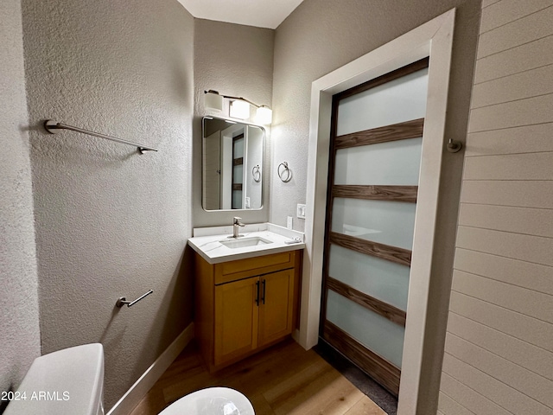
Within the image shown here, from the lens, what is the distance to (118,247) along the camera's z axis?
45.8 inches

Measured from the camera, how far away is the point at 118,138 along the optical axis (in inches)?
44.0

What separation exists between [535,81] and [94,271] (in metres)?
1.90

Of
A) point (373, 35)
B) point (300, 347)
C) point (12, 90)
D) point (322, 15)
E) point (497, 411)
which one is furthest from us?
point (300, 347)

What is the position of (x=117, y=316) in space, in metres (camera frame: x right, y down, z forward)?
(-0.83, 0.57, 1.17)

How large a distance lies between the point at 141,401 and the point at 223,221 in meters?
1.30

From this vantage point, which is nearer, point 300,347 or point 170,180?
point 170,180

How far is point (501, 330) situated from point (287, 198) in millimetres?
1482

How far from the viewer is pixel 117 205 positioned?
1.14 metres

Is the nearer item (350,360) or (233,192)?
(350,360)

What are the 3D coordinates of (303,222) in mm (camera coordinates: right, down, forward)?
(222, 123, 1835)

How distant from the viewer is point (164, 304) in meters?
1.55

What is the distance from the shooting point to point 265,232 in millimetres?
2213

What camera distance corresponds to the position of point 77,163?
958 mm

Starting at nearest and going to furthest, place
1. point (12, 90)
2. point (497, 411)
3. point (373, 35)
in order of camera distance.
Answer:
point (12, 90) → point (497, 411) → point (373, 35)

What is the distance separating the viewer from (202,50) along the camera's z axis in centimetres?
182

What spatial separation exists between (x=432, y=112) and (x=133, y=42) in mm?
1540

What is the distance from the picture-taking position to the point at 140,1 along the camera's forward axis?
1227 mm

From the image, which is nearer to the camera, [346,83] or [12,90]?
[12,90]

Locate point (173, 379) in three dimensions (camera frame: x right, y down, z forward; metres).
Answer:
(-0.70, 1.16, 1.52)

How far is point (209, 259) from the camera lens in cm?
142

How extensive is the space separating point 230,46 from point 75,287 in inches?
79.8

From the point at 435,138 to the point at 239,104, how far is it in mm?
1476
